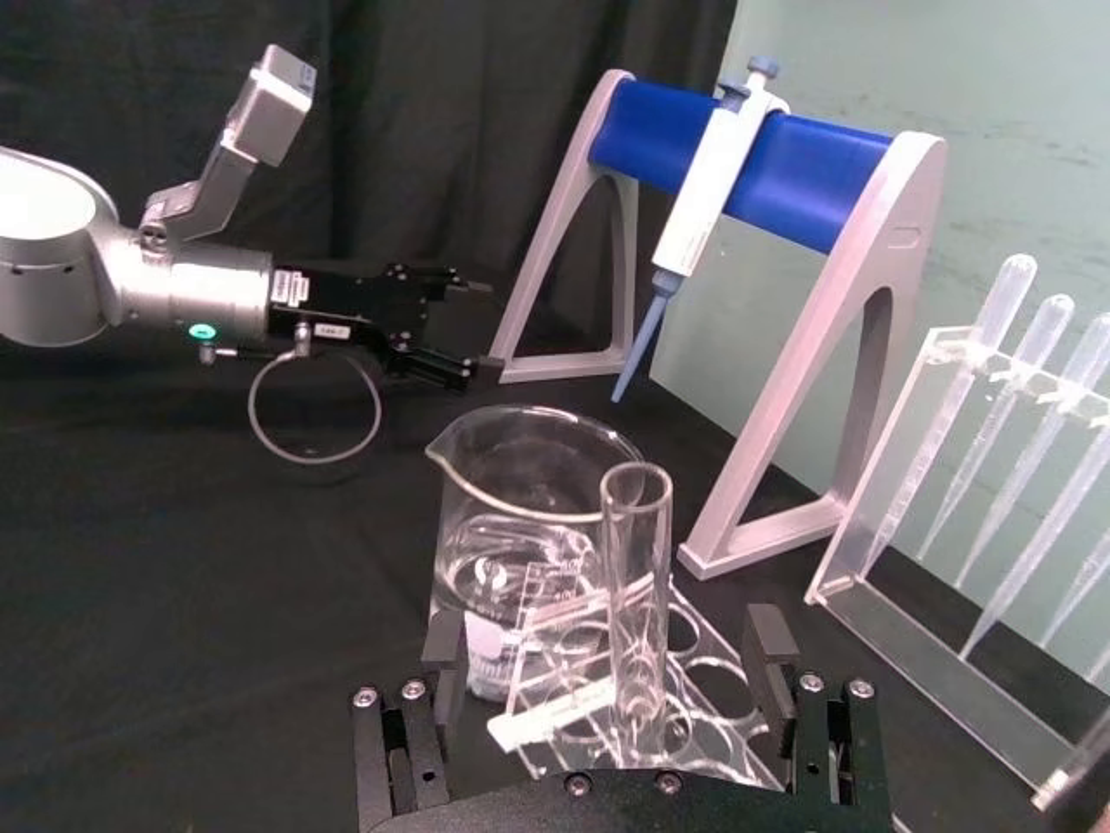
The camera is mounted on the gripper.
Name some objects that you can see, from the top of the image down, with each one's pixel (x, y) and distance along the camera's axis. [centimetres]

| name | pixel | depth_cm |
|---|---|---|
| white and blue pipette | [732, 127] | 41.3 |
| clear plastic pipette | [1017, 273] | 32.3 |
| clear plastic pipette | [1053, 314] | 31.4 |
| glass beaker | [522, 483] | 36.1 |
| clear plastic pipette | [1058, 509] | 32.6 |
| clear acrylic pipette rack | [890, 512] | 39.8 |

